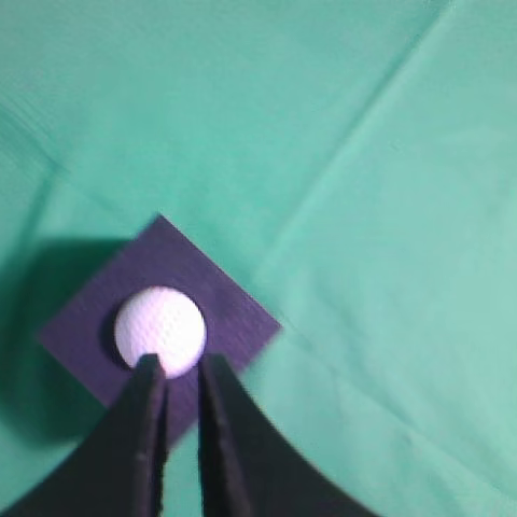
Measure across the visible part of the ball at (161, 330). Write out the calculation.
Actual span ≈ 4.1 cm
Edges: (117, 317), (204, 343)
Span in pixels = sqrt((204 - 117)^2 + (343 - 317)^2) = 91 px
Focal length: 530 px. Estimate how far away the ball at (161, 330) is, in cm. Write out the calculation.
Distance = focal length * actual span / span in pixels = 530 * 4.1 / 91 = 23.9 cm
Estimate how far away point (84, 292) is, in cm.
24.2
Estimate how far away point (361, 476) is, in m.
0.313
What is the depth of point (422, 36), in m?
0.359
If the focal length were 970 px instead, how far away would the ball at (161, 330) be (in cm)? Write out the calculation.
Distance = focal length * actual span / span in pixels = 970 * 4.1 / 91 = 43.7 cm
